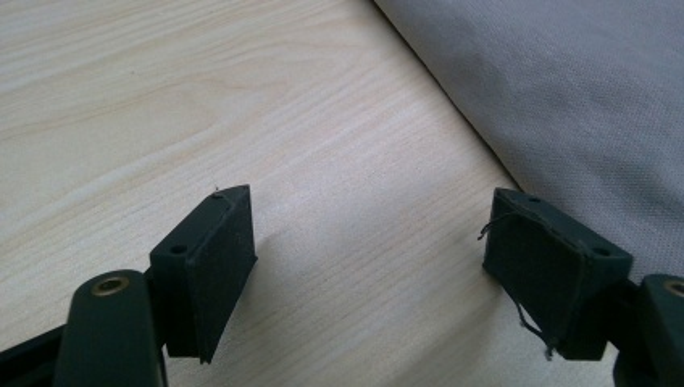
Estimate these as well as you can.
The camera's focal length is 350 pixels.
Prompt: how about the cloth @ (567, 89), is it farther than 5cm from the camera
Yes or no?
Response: yes

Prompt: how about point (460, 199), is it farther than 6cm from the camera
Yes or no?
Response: yes

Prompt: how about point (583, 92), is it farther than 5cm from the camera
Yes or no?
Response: yes

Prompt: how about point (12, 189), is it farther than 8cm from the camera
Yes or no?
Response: yes

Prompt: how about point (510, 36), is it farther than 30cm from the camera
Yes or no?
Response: no

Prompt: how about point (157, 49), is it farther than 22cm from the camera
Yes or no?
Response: no

